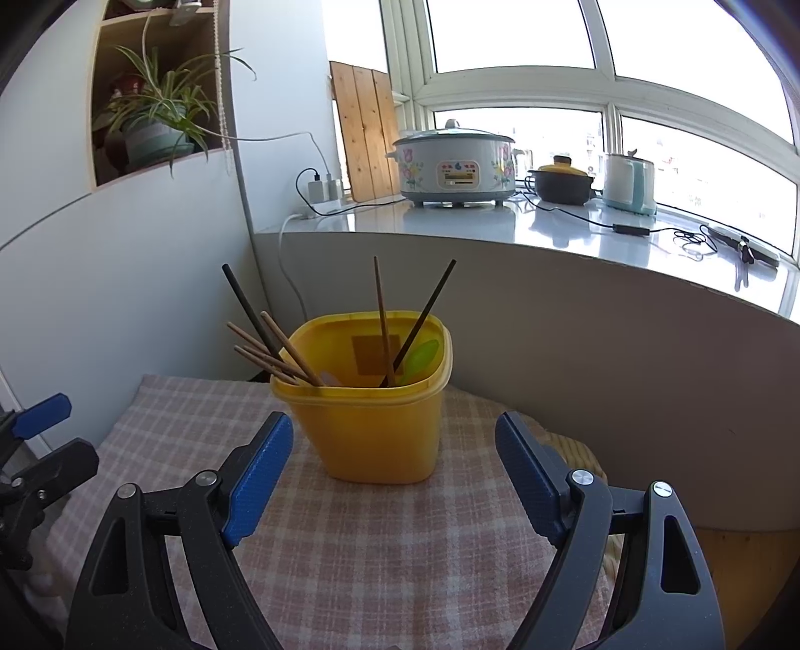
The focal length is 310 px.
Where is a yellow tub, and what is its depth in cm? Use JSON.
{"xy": [372, 415], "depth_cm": 21.1}
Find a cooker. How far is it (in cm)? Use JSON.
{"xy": [454, 168], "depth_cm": 49.9}
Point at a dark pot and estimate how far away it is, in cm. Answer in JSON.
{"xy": [559, 186], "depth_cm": 59.5}
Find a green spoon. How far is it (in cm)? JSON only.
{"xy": [420, 358], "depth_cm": 27.8}
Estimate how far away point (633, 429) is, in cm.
29.7
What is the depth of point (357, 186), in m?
0.771
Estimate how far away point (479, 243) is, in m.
0.333
